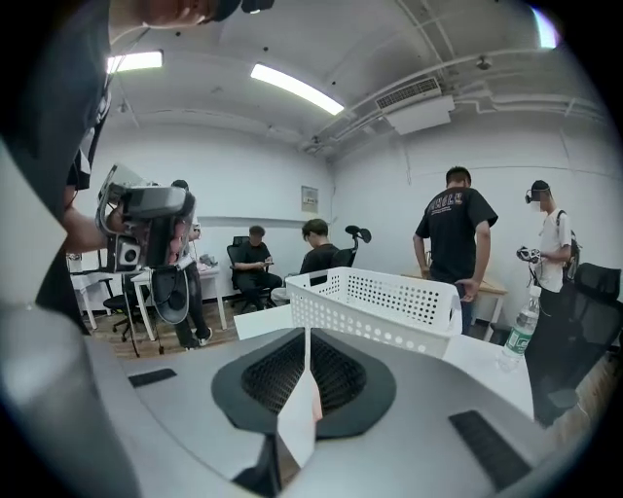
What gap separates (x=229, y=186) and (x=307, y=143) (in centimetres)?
174.7

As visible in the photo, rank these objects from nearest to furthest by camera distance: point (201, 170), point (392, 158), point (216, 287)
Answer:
point (216, 287)
point (201, 170)
point (392, 158)

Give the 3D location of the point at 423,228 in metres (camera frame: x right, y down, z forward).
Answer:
(0.856, -0.209, 0.921)

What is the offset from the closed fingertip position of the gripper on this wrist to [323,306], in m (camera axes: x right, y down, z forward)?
(0.035, 0.042, 0.160)

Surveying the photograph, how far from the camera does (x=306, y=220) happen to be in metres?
3.22

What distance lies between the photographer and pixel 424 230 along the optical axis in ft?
3.02

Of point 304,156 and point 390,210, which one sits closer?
point 390,210

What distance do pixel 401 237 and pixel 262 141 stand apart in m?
3.19

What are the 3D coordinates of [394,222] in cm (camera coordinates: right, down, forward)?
(155.4, -61.2, 240.1)

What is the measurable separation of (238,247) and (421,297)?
2.46 metres

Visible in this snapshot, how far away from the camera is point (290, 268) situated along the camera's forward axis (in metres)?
3.17

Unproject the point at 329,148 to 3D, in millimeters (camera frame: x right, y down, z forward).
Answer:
(482, -2474, 2919)

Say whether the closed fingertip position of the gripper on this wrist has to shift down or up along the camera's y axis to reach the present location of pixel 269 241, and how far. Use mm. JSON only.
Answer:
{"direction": "up", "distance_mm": 337}

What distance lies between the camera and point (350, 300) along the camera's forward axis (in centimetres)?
50.2

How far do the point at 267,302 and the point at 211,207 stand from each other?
5.915 ft

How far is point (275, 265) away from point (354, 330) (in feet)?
9.34

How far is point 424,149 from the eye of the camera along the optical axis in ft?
5.72

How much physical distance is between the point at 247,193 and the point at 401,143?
2.95 meters

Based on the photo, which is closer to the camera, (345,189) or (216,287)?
(216,287)

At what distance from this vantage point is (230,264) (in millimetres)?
2448

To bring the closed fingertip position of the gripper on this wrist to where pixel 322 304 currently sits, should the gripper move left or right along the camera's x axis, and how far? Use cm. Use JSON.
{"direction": "right", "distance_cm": 3.4}

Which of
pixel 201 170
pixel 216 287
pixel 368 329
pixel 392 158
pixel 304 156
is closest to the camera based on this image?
pixel 368 329

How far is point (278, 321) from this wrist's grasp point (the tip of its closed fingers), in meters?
0.51

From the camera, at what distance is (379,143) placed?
236.6 centimetres

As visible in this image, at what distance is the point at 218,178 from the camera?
6.851 ft

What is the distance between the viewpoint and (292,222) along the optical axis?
3.08 m

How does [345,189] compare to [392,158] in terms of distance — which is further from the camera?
[345,189]
